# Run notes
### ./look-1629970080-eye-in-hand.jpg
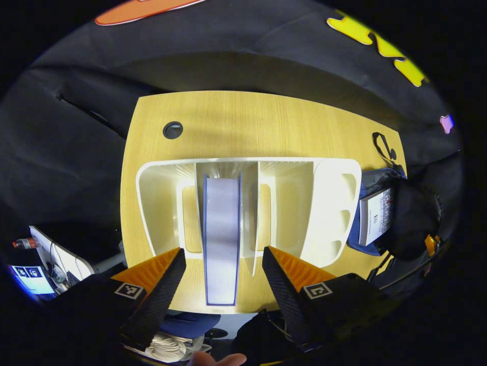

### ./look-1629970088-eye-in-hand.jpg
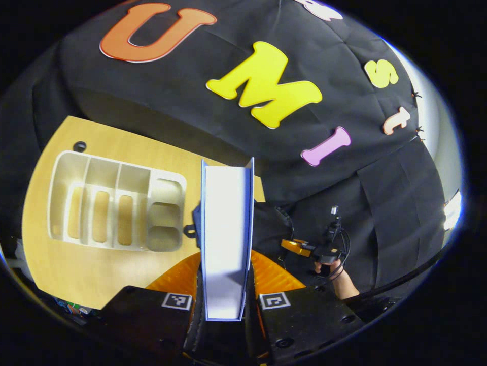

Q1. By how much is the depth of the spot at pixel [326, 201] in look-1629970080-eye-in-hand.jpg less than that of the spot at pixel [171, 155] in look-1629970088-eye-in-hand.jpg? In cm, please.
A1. 42.0 cm

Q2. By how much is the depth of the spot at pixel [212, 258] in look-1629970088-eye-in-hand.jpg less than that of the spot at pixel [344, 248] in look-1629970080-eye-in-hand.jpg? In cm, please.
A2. 32.3 cm

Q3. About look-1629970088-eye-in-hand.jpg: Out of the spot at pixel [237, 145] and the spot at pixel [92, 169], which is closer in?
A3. The spot at pixel [92, 169]

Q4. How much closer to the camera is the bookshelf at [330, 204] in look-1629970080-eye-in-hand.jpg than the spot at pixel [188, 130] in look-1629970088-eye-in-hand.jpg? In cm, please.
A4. 36.4 cm

